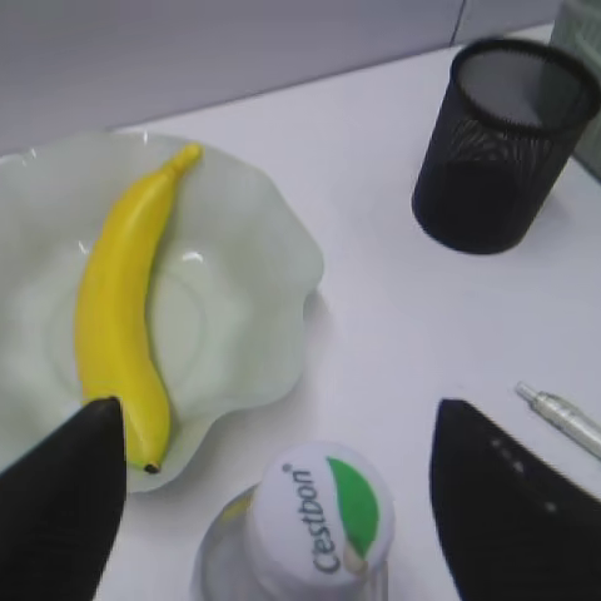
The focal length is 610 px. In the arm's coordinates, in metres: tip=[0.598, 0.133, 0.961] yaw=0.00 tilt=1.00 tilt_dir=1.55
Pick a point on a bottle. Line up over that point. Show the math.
Bottle: pixel (306, 535)
Going straight down, the gripper lands at: (267, 478)
Gap right in the picture ≈ 0.008 m
Gap up in the picture ≈ -0.012 m
Picture right, in the arm's axes = (cos(yaw), sin(yaw)) = (cos(0.00), sin(0.00)) = (1.000, 0.000)
Picture up, in the arm's axes = (-sin(yaw), cos(yaw)) = (0.000, 1.000)
Move = gap right × picture right + gap up × picture up = 0.008 × (1.000, 0.000) + (-0.012) × (0.000, 1.000) = (0.008, -0.012) m
New position = tip + move = (0.598, 0.133) + (0.008, -0.012) = (0.606, 0.121) m
Length of the move = √(0.008² + (-0.012)²) = 0.014 m
Lined up before moving (within 0.02 m)? 0.014 < 0.02, so yes
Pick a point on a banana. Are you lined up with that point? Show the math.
Banana: pixel (117, 368)
Going straight down, the gripper lands at: (267, 478)
Gap right in the picture ≈ -0.065 m
Gap up in the picture ≈ 0.091 m
Picture right, in the arm's axes = (cos(yaw), sin(yaw)) = (cos(0.00), sin(0.00)) = (1.000, 0.000)
Picture up, in the arm's axes = (-sin(yaw), cos(yaw)) = (0.000, 1.000)
Move = gap right × picture right + gap up × picture up = -0.065 × (1.000, 0.000) + 0.091 × (0.000, 1.000) = (-0.065, 0.091) m
New position = tip + move = (0.598, 0.133) + (-0.065, 0.091) = (0.533, 0.224) m
Length of the move = √((-0.065)² + 0.091²) = 0.112 m
Lined up (within 0.02 m)? 0.112 ≥ 0.02, so no
